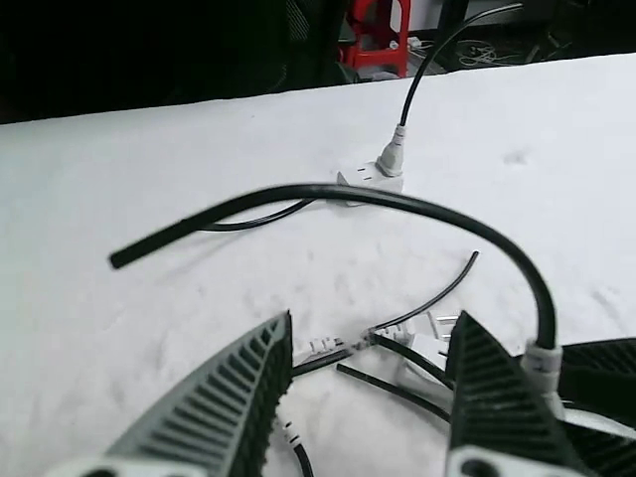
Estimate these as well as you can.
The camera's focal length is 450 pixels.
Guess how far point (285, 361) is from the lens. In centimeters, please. 11.8 centimeters
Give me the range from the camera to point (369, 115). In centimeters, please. 48.8 centimeters
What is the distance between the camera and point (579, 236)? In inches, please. 13.7 inches
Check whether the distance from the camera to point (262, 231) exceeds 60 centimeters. no
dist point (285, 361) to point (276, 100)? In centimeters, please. 44.0 centimeters
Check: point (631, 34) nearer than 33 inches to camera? no
